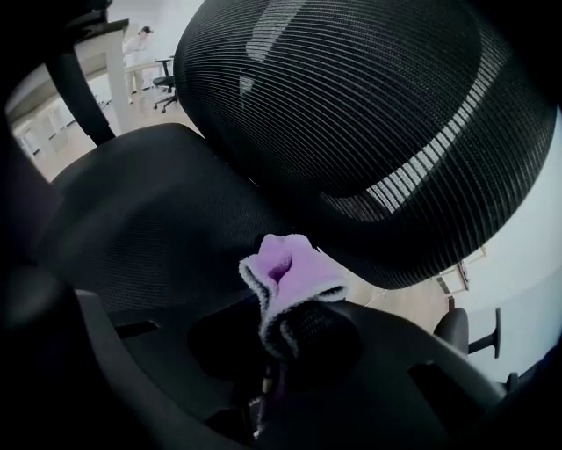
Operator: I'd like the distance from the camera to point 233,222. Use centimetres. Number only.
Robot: 14.9
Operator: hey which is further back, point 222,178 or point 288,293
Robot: point 222,178
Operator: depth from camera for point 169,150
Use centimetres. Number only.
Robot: 16.9
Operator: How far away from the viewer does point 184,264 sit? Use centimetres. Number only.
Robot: 10.6
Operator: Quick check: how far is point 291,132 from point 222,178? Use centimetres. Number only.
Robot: 13.3
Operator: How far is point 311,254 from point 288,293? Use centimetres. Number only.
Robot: 3.7
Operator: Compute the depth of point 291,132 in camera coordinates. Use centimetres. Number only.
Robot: 9.4
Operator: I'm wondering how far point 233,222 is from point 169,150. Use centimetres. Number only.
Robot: 18.2
